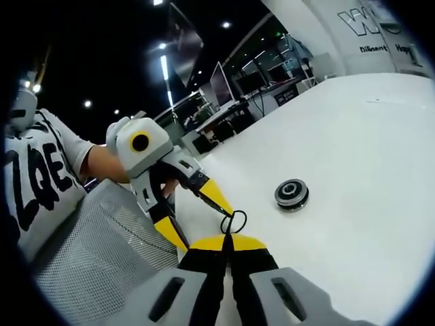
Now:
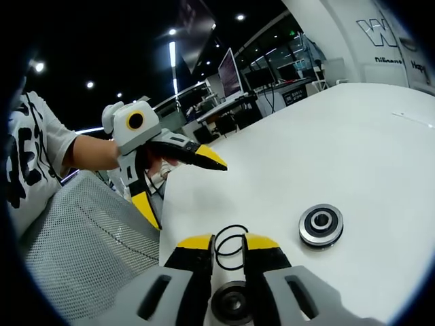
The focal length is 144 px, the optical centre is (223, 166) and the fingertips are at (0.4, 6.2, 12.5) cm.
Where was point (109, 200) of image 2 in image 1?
[131, 204]
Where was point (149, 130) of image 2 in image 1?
[156, 151]
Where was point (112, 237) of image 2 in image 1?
[136, 233]
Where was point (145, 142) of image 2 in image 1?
[156, 162]
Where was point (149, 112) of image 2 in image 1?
[155, 131]
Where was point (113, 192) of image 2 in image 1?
[132, 197]
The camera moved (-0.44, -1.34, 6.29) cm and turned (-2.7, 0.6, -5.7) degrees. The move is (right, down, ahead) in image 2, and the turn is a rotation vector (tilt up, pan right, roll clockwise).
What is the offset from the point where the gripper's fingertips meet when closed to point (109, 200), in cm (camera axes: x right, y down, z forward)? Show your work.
Match in image 1: (131, 204)
Lens distortion: too large to triangulate
Estimated depth ≈ 19.2 cm
Right of the camera ≈ -20.2 cm
Down from the camera ≈ 6.0 cm
From the fingertips = (right, down, depth) − fingertips = (-20.2, 6.0, 19.2) − (0.4, 6.2, 12.5) = (-20.6, -0.2, 6.7) cm
Is that point where the fingertips would close? no
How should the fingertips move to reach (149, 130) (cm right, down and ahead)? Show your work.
Match in image 1: (156, 151)
Lens distortion: too large to triangulate
Estimated depth ≈ 19.1 cm
Right of the camera ≈ -11.1 cm
Down from the camera ≈ -5.4 cm
From the fingertips = (right, down, depth) − fingertips = (-11.1, -5.4, 19.1) − (0.4, 6.2, 12.5) = (-11.5, -11.6, 6.6) cm
Is that point where the fingertips would close? no
